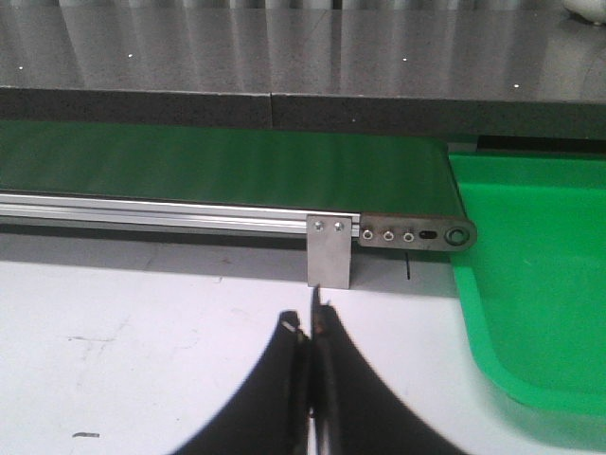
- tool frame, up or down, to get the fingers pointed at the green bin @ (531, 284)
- You'd move down.
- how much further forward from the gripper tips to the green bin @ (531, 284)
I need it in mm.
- That'd be 235 millimetres.
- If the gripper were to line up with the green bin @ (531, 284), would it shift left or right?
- Confirmed: right.
